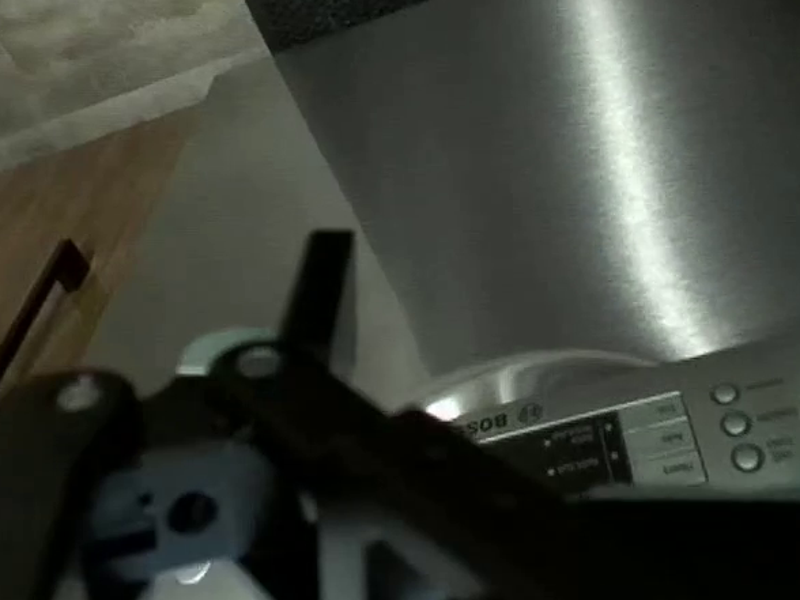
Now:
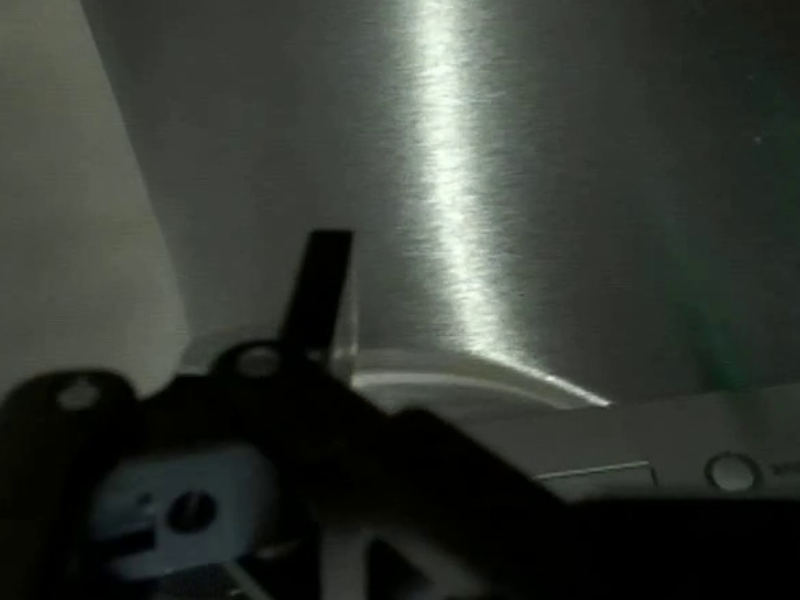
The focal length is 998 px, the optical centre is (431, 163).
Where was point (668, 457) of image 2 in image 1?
[690, 387]
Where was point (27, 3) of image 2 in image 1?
[280, 142]
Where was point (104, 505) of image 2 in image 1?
on the gripper
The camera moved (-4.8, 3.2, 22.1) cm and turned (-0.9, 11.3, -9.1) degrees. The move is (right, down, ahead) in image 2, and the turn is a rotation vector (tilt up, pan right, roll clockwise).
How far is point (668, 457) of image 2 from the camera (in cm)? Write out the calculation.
Same point in image 1: (690, 387)
Lens distortion: small
With the camera's turn undone = (690, 387) rotated by (0.9, -11.3, 9.1) degrees = (452, 386)
Parallax in x = 452 - 668 = -216 px
Pixels from centre = 452 - 431 = 21 px
Depth = (focal length * move right - pixels from centre * move ahead) / parallax = (998 * (-4.8) - 21 * 22.1) / (-216) = (-4790.4 - 464.1) / (-216) = -5254.5 / (-216) = 24.3 cm
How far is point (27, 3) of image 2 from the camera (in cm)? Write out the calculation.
Same point in image 1: (280, 142)
Lens distortion: small
With the camera's turn undone = (280, 142) rotated by (0.9, -11.3, 9.1) degrees = (77, 84)
Parallax in y = 84 - 3 = 81 px
Pixels from centre = 84 - 163 = -79 px
Depth = (focal length * move down - pixels from centre * move ahead) / parallax = (998 * 3.2 - (-79) * 22.1) / 81 = (3193.6 - (-1745.9)) / 81 = 4939.5 / 81 = 61.0 cm
